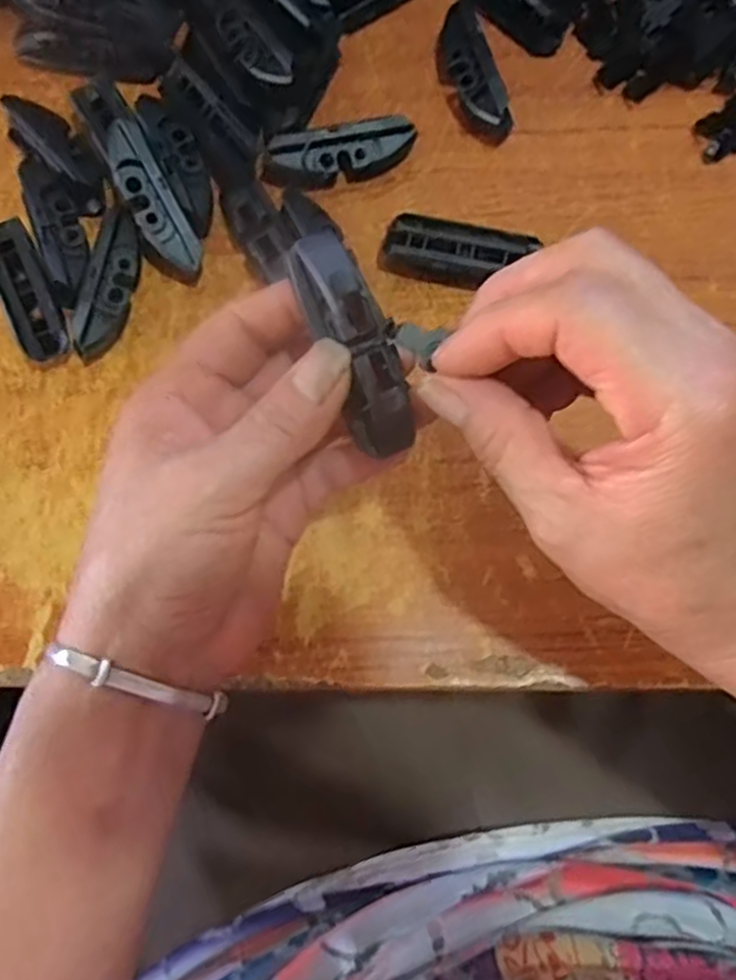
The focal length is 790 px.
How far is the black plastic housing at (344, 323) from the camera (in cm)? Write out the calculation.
Endpoints: (313, 234), (399, 453)
Actual size ≈ 7.5 cm
Size in the image = sqrt((399 - 313)^2 + (453 - 234)^2) = 235 px
Distance = focal length * actual size / size in the image = 790 * 7.5 / 235 = 25.2 cm
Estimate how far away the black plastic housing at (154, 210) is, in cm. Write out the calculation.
Endpoints: (112, 123), (195, 281)
Actual size ≈ 8.1 cm
Size in the image = sqrt((195 - 112)^2 + (281 - 123)^2) = 178 px
Distance = focal length * actual size / size in the image = 790 * 8.1 / 178 = 35.9 cm
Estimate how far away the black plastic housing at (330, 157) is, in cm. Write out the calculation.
Endpoints: (261, 166), (416, 140)
Actual size ≈ 7.4 cm
Size in the image = sqrt((416 - 261)^2 + (166 - 140)^2) = 157 px
Distance = focal length * actual size / size in the image = 790 * 7.4 / 157 = 37.2 cm
